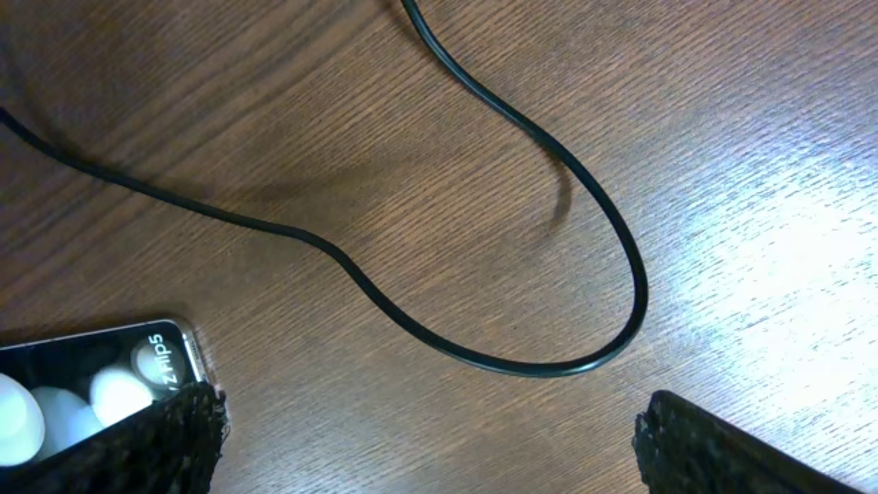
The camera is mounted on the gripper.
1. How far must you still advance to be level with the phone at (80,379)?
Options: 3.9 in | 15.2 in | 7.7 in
3.9 in
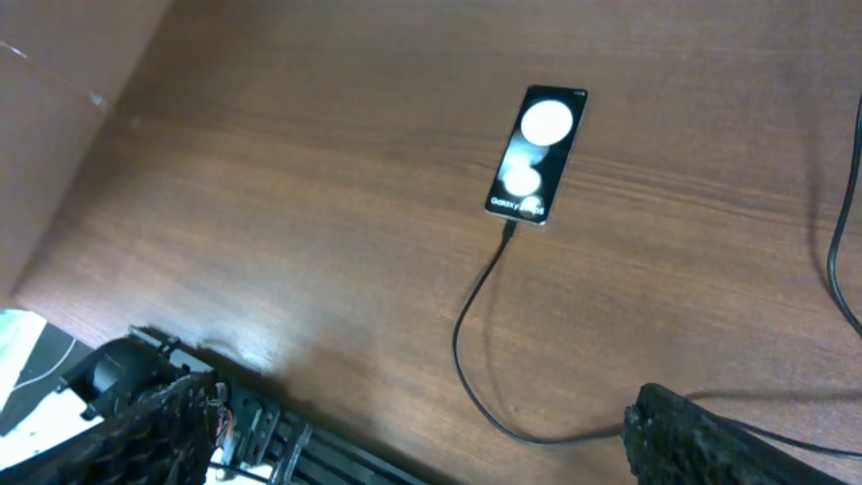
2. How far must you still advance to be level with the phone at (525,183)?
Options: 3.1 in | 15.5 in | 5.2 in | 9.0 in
15.5 in
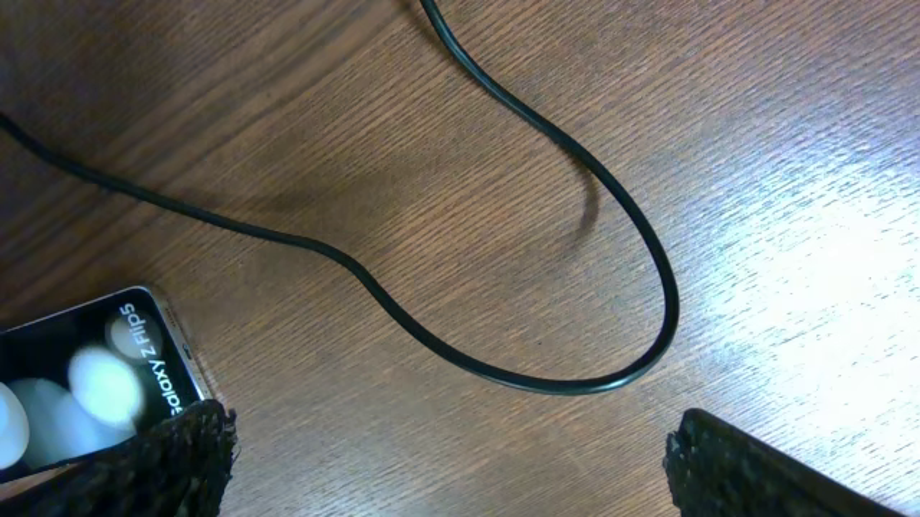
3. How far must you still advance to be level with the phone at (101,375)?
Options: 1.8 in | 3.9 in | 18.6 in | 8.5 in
3.9 in
